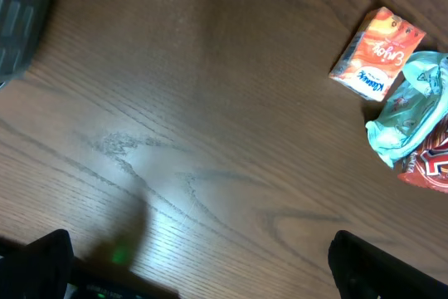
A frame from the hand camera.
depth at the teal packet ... 26.7 cm
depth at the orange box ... 25.2 cm
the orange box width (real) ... 5.4 cm
